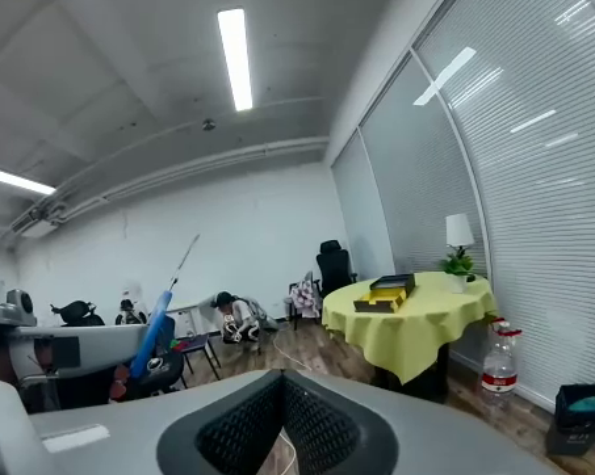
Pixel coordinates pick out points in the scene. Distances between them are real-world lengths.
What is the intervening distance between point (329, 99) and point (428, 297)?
2963 mm

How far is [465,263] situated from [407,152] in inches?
45.39

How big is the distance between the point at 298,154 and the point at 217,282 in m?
2.65

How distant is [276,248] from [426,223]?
2.24 metres

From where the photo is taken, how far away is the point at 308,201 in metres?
3.38

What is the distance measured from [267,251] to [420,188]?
2.36 meters

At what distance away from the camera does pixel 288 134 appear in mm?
3344

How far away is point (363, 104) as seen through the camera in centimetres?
198.4

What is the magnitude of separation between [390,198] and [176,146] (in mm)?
3377

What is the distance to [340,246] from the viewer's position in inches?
127.47

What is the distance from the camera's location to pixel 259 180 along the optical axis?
3.36m

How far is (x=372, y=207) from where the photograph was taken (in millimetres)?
2318

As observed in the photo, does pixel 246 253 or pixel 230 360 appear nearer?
pixel 230 360

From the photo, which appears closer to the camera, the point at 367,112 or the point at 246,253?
the point at 367,112

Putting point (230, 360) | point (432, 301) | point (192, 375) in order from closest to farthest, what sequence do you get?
point (432, 301)
point (192, 375)
point (230, 360)

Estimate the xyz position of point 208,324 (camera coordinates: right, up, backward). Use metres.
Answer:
(-1.483, -1.425, -2.890)

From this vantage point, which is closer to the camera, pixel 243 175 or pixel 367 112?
pixel 367 112

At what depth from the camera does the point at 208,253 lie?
121.73 inches

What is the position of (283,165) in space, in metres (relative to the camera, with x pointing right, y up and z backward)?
(-0.243, 1.261, -3.445)

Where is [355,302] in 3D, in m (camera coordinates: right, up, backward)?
(0.277, -0.301, -0.889)

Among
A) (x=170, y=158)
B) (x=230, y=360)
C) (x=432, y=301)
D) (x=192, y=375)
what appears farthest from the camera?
(x=170, y=158)

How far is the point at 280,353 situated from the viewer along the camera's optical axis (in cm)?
198.2

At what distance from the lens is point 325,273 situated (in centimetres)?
315.4
